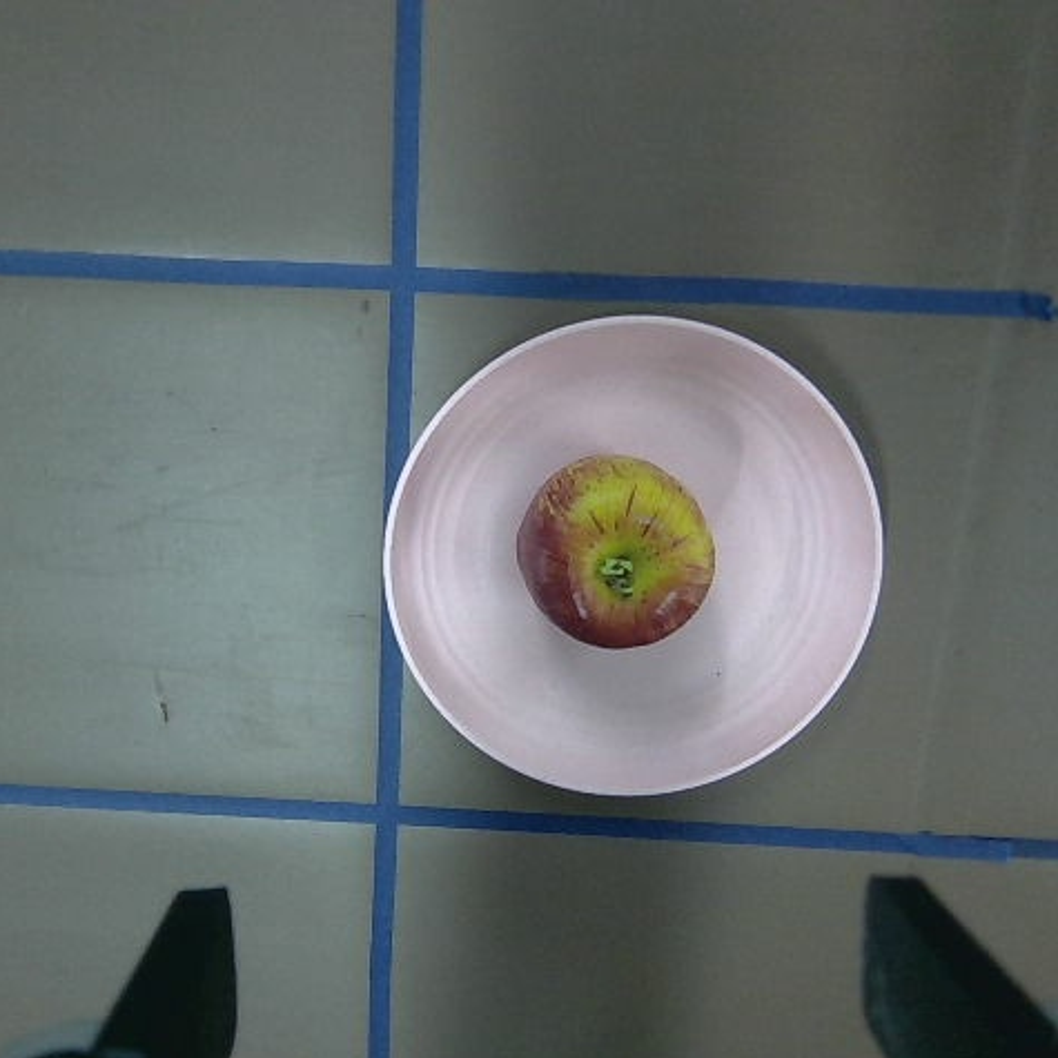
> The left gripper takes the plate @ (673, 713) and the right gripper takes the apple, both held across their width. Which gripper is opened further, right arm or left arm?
left arm
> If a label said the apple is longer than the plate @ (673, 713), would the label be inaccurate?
yes
